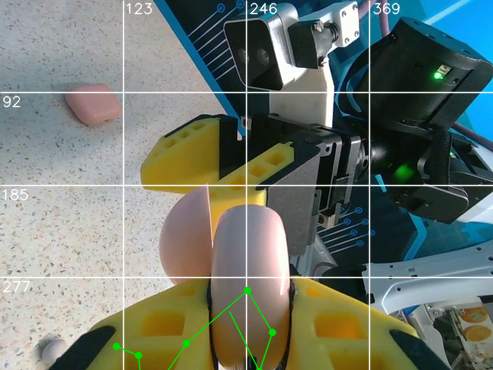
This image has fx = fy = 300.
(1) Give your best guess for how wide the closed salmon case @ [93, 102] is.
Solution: Roughly 0.055 m.
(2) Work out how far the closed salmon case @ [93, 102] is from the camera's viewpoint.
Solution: About 0.329 m from the camera.
